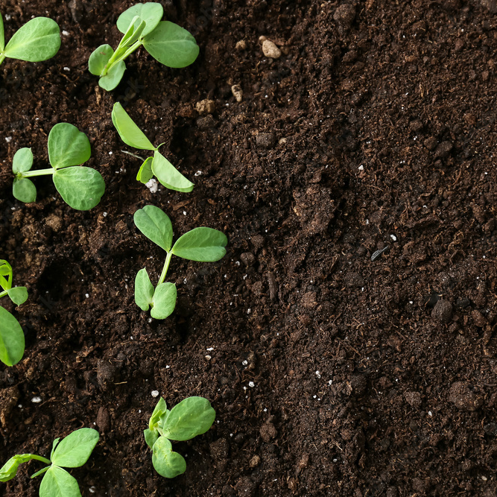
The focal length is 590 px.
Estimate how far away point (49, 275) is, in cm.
23.8
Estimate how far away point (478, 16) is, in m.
0.233
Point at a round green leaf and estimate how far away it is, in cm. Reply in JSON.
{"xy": [2, 334], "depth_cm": 21.6}
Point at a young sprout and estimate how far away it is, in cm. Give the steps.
Location: (182, 249)
Edges: (147, 310), (191, 229)
Apparent size = sqrt((191 - 147)^2 + (310 - 229)^2) = 92 px
Real size ≈ 3.5 cm
Distance = focal length * real size / apparent size = 590 * 3.5 / 92 = 22.4 cm
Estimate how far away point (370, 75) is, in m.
0.236
